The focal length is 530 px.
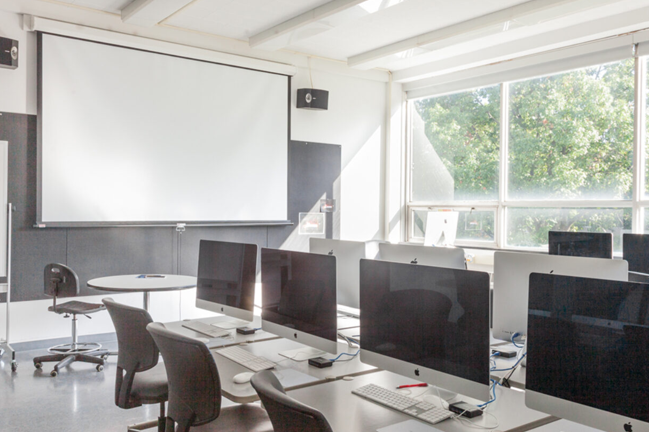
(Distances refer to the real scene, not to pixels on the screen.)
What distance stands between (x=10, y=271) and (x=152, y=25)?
2.79 m

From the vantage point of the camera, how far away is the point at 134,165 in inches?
212

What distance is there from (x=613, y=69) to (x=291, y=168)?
3.65 m

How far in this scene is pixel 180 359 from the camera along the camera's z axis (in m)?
1.98

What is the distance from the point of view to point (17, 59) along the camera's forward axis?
186 inches

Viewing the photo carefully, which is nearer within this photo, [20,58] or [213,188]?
[20,58]

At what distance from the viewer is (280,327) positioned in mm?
2621

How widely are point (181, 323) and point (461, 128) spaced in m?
5.16

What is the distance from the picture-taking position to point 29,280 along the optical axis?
4.81 m

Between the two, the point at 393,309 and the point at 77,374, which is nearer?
the point at 393,309

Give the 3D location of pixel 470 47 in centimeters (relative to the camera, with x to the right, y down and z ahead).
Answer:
(172, -199, 649)

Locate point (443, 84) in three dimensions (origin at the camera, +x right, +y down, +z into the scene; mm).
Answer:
(1598, -1771, 7348)

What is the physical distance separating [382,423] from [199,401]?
68cm

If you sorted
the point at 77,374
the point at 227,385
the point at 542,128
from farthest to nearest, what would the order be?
the point at 542,128 > the point at 77,374 > the point at 227,385

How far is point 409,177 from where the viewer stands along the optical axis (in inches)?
310

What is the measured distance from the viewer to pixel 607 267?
2.40m

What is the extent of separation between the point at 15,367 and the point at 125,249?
60.5 inches

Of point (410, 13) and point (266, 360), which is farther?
point (410, 13)

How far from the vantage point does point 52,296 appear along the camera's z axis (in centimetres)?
453

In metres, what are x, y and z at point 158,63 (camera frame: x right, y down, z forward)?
(-1.76, -1.61, 5.57)

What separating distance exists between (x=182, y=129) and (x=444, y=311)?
4.49m

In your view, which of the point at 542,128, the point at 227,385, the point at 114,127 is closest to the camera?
the point at 227,385

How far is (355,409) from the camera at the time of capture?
6.17 ft
